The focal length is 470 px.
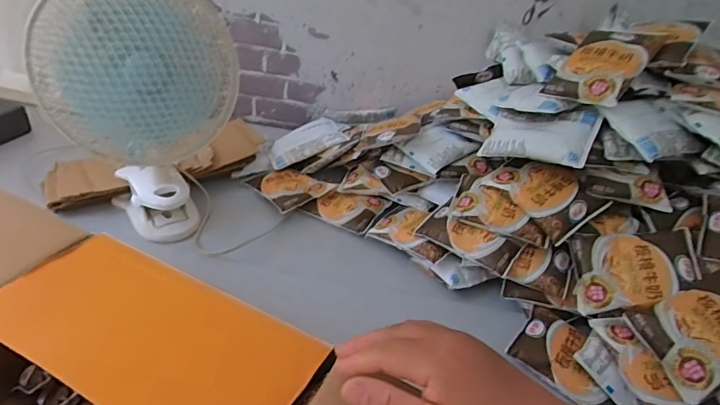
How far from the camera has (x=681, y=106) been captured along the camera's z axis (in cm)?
58.0

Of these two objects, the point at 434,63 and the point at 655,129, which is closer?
the point at 655,129

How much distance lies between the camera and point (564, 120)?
600mm

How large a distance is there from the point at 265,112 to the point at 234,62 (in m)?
0.369

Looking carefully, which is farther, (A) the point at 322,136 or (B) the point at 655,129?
(A) the point at 322,136

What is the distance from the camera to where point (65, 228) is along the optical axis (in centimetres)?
45.2

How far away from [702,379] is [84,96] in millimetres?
663

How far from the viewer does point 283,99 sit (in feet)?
3.041

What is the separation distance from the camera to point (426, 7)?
800 mm

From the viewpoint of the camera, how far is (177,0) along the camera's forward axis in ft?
1.649

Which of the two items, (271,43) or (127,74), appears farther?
(271,43)

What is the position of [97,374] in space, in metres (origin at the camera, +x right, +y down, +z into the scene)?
(-0.198, 0.130, 0.354)

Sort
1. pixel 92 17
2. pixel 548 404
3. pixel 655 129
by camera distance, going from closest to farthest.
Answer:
pixel 548 404 < pixel 92 17 < pixel 655 129

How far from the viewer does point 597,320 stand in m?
0.516

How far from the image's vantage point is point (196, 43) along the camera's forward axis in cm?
51.7

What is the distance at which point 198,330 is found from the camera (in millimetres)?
409

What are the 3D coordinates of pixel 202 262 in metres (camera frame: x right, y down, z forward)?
(-0.201, 0.076, 0.598)

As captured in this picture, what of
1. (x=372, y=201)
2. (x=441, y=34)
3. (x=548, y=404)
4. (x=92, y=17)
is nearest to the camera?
(x=548, y=404)

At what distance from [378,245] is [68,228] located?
0.375 meters

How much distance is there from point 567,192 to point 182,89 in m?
0.467

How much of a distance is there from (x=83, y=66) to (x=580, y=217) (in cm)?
57.2

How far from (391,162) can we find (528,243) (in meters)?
0.233

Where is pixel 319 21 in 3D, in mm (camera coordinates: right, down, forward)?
(-73, -324, 841)
